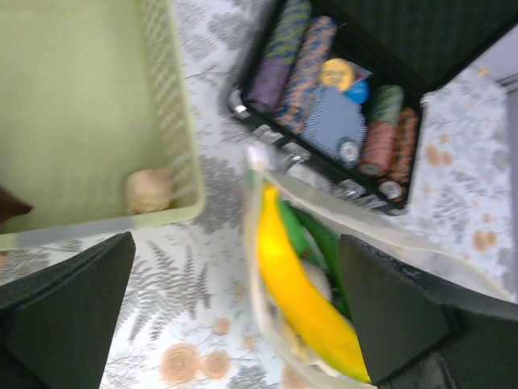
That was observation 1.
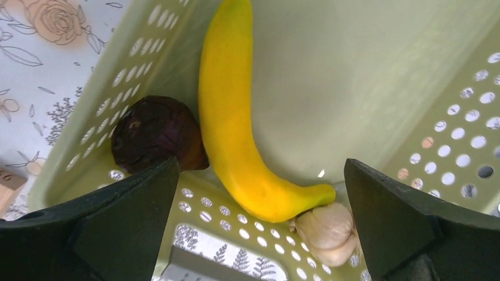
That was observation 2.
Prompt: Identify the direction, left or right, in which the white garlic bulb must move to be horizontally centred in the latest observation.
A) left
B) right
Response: A

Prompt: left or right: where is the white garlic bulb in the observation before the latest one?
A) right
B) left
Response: B

